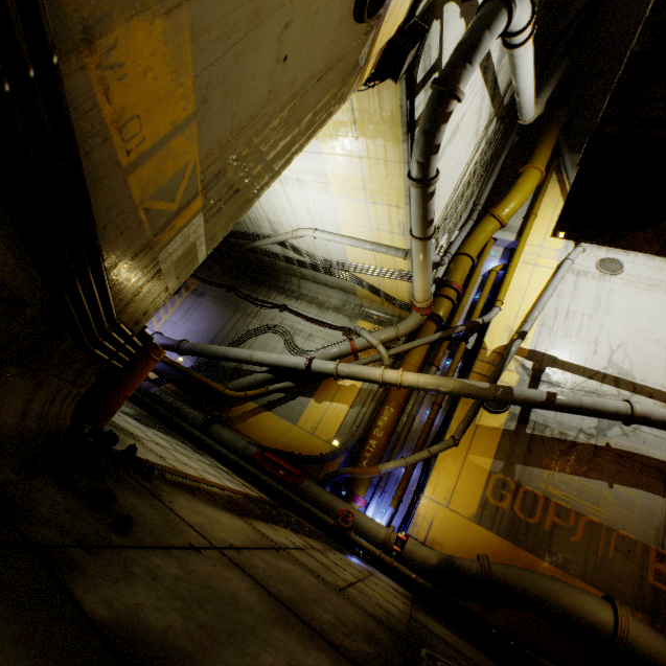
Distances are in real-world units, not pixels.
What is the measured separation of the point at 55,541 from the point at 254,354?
9.88 meters

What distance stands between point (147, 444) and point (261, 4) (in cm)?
529

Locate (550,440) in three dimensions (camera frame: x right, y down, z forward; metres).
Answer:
(5.92, 2.93, 9.11)

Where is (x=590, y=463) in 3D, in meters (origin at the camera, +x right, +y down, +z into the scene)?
(6.64, 3.38, 8.64)

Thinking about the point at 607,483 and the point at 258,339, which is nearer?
the point at 607,483

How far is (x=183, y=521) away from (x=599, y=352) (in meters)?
11.9

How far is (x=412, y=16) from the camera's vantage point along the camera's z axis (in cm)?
461

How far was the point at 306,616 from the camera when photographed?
2331 millimetres

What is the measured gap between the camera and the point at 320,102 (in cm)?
369

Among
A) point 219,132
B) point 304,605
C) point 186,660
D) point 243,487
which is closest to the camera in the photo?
point 186,660

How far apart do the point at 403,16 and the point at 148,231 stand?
15.8ft

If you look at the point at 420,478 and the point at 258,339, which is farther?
the point at 258,339

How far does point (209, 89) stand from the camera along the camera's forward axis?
1855mm

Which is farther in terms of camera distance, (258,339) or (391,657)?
(258,339)

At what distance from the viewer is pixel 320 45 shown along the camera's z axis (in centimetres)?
278

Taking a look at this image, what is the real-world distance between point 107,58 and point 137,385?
4036mm

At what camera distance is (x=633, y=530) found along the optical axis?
777cm

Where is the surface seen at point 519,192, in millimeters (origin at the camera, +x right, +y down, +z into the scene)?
(7041, -5303, 12647)

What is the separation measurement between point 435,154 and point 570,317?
788cm

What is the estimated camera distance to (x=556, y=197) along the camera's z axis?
45.2 ft

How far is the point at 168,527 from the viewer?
239 cm

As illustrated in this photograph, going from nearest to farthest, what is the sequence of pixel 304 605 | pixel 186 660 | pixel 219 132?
pixel 186 660
pixel 219 132
pixel 304 605

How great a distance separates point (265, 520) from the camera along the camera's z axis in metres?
4.81
